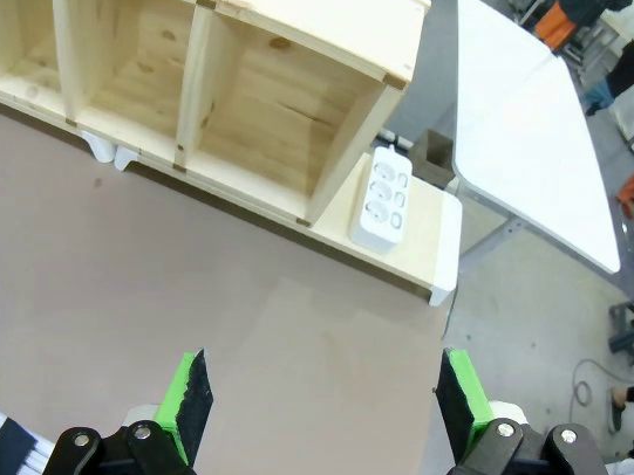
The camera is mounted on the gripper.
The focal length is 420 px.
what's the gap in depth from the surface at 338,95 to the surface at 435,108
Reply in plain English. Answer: I'd say 1.993 m.
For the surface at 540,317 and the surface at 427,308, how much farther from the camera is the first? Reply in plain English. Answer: Approximately 1.365 m.
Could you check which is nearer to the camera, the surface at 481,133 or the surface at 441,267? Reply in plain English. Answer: The closer one is the surface at 441,267.
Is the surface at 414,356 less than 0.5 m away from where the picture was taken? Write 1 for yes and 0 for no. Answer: 0
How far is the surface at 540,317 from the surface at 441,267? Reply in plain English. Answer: Roughly 1.754 m.
